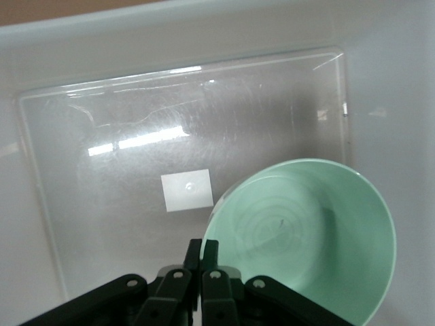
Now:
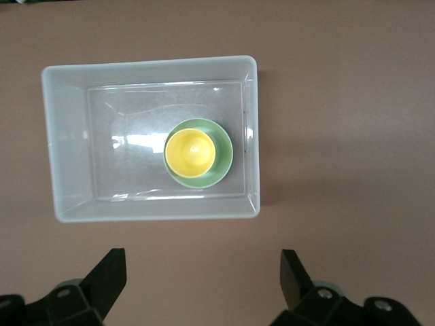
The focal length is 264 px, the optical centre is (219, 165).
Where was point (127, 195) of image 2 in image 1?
hidden
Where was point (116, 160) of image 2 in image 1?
[96, 231]
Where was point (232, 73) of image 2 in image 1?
[330, 32]
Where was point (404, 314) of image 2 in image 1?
on the gripper
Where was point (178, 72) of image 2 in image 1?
[211, 40]
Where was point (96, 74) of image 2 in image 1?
[14, 61]
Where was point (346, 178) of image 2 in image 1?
out of view
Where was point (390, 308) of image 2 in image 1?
on the gripper
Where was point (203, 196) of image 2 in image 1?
hidden
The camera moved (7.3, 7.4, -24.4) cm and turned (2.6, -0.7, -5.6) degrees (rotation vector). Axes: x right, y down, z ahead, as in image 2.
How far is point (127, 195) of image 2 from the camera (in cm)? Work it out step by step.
Same point in image 1: hidden, so can't triangulate
Depth ≈ 50.7 cm
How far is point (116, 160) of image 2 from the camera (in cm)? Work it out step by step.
Same point in image 1: (96, 231)
Lens distortion: small
Corrected for the turn = (96, 231) rotated by (-2.6, 0.7, 5.6) degrees = (92, 231)
Parallax in y = 231 − 160 = 71 px
Pixels from centre = 231 − 165 = 66 px
Depth = (focal length × move down − pixels from centre × move ahead) / parallax = (264 × 7.4 − 66 × (-24.4)) / 71 = (1953.6 − (-1610.4)) / 71 = 3564 / 71 = 50.2 cm
